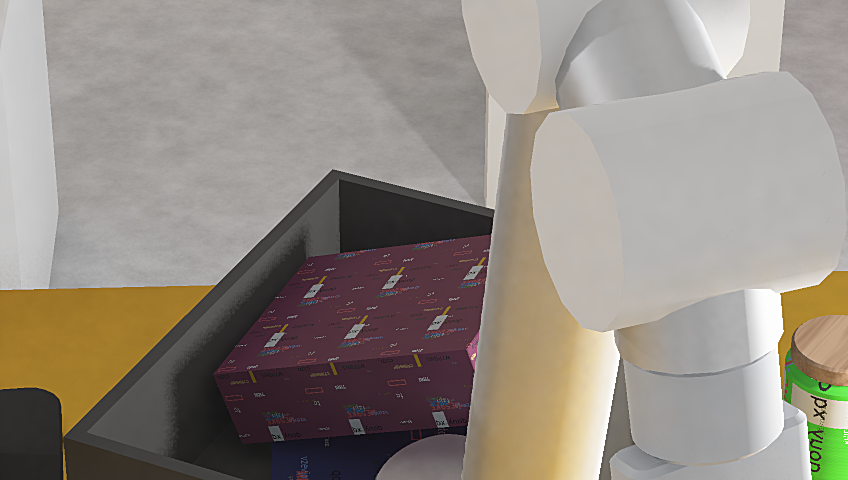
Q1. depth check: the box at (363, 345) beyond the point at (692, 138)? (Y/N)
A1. Y

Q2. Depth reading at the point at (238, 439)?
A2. About 2.00 metres

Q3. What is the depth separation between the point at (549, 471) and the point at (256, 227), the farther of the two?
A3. About 2.25 metres

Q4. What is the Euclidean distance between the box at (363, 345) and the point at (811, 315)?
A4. About 0.44 metres

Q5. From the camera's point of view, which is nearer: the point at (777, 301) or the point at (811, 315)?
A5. The point at (777, 301)

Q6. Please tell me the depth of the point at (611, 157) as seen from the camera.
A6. About 1.16 metres

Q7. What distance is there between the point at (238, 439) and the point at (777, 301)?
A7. About 0.84 metres

